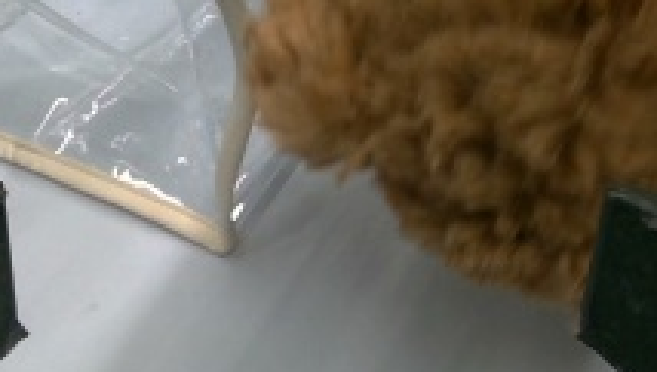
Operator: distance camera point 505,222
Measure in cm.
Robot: 17.2 centimeters, roughly.
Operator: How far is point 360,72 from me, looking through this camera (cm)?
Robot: Looks like 17.7 centimeters.
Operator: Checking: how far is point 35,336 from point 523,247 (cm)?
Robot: About 17.1 centimeters.
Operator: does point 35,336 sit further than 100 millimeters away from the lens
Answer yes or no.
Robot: yes
